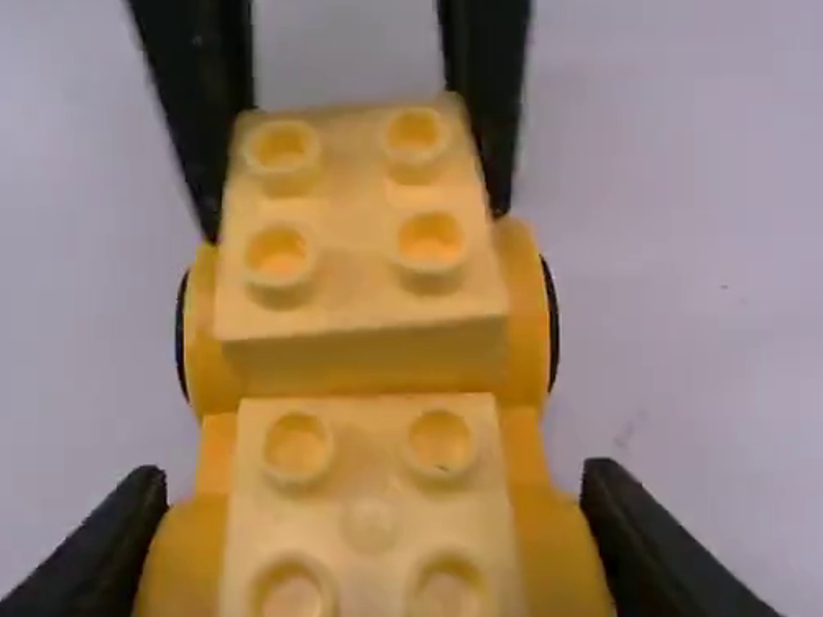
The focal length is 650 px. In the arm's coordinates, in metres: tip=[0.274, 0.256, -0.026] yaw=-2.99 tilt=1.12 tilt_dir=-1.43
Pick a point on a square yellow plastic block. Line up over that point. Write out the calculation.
Square yellow plastic block: at (355, 181)
Spot straight below the gripper: (386, 504)
Gap right in the picture ~ -0.004 m
Gap up in the picture ~ 0.029 m
Picture right, in the arm's axes = (cos(yaw), sin(yaw)) = (cos(-2.99), sin(-2.99)) = (-0.989, -0.151)
Picture up, in the arm's axes = (-sin(yaw), cos(yaw)) = (0.151, -0.989)
Move = gap right * picture right + gap up * picture up = -0.004 * (-0.989, -0.151) + 0.029 * (0.151, -0.989) = (0.008, -0.028) m
Target = tip + move = (0.274, 0.256) + (0.008, -0.028) = (0.282, 0.228) m
Length of the move = sqrt(0.008**2 + (-0.028)**2) = 0.029 m
Lined up before moving (within 0.02 m)? 0.029 >= 0.02, so no
